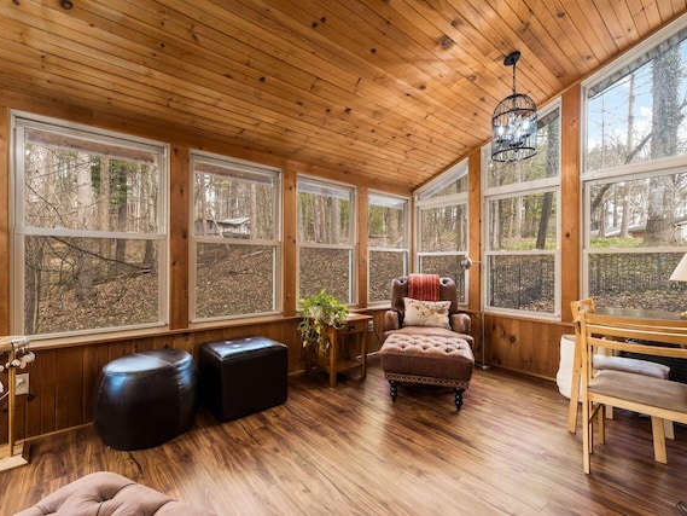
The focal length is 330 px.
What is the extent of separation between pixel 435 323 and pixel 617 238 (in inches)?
73.5

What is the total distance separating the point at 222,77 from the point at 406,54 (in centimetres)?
137

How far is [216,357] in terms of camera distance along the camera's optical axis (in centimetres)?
255

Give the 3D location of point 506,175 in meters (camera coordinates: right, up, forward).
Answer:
(1.87, 0.95, 3.83)

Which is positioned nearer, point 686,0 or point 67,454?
point 67,454

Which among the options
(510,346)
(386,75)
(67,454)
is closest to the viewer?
(67,454)

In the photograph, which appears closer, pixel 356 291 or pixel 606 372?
pixel 606 372

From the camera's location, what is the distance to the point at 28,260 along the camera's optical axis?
2.30 metres

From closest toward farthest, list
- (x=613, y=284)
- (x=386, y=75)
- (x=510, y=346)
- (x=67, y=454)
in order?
(x=67, y=454), (x=386, y=75), (x=613, y=284), (x=510, y=346)

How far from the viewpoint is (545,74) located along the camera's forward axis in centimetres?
312

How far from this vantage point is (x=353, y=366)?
3.54m

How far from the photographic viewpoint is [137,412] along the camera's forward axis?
2.09 meters

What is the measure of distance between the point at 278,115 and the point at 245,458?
8.64ft

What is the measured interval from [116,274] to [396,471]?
251 centimetres

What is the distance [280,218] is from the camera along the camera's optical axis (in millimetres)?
3520

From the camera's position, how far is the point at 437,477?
188 centimetres

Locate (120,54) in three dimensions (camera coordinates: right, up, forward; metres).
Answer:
(-1.40, 1.27, 2.04)

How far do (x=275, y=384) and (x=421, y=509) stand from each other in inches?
59.1

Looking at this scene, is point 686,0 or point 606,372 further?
point 686,0

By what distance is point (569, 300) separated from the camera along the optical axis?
3.32 metres

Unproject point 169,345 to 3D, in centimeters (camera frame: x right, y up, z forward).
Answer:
(-149, -74, 281)

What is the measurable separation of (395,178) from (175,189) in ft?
8.92

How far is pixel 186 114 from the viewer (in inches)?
105
